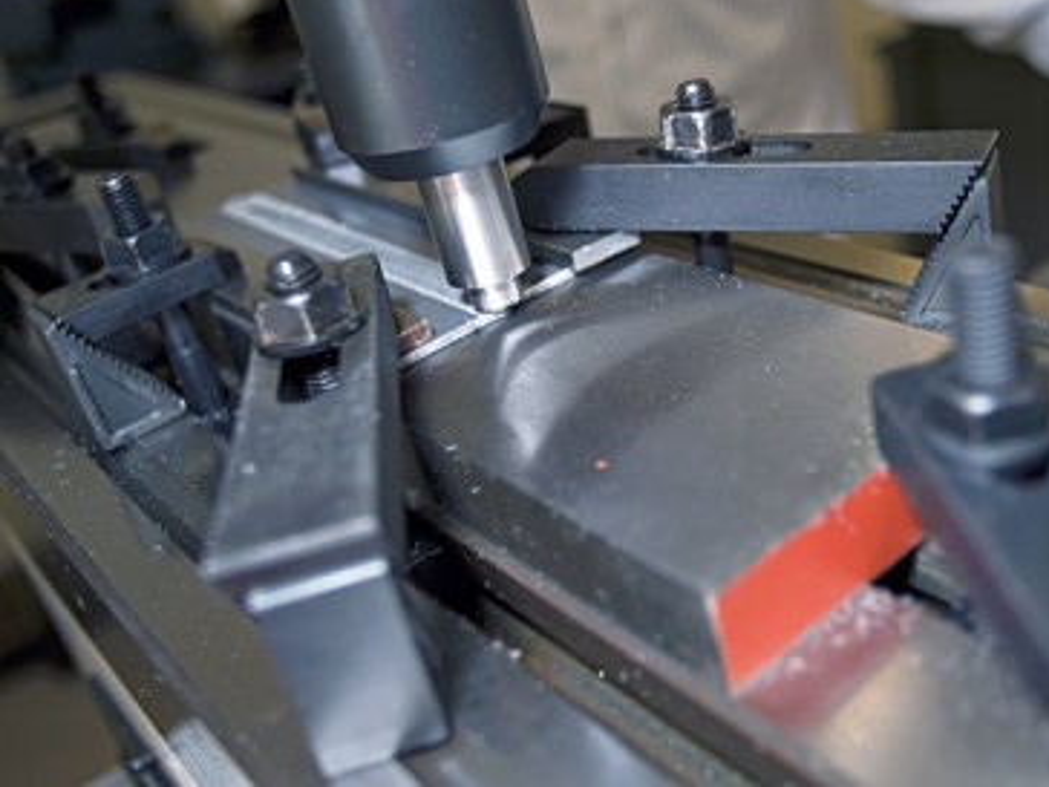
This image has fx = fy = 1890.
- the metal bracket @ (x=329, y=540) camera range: 0.446 meters
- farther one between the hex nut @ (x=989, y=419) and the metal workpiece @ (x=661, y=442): the metal workpiece
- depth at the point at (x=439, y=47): 0.520 meters
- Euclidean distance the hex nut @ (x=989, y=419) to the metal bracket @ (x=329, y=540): 0.157 meters
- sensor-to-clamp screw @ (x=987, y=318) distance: 0.427 meters
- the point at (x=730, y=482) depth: 0.485 meters
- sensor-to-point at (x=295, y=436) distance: 0.488 meters
